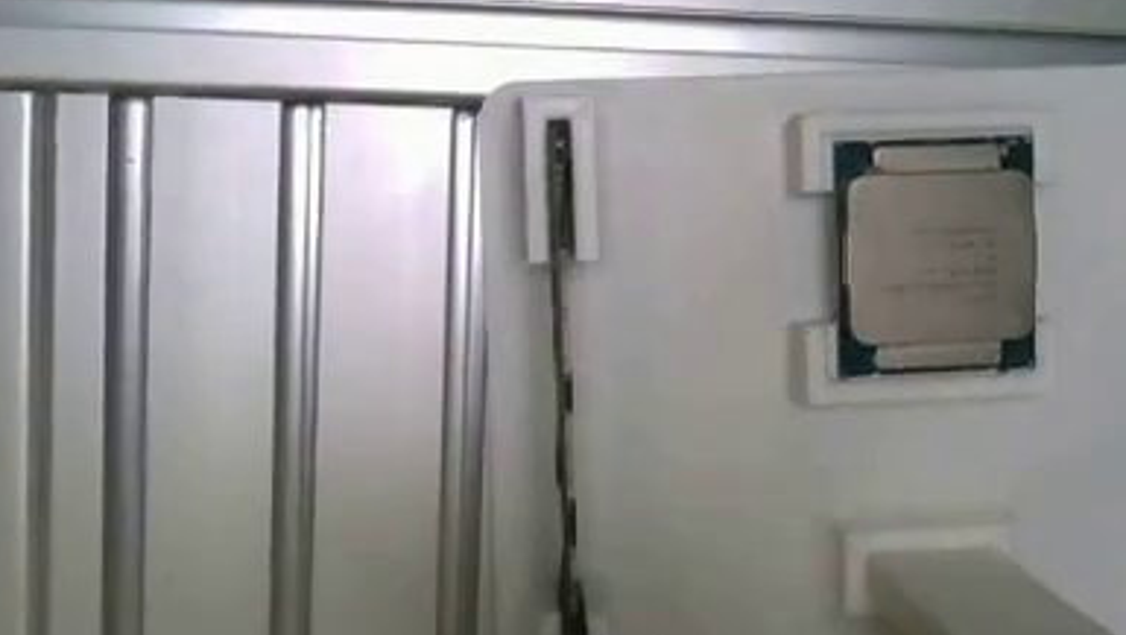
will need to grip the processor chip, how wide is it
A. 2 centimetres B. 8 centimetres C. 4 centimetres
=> C
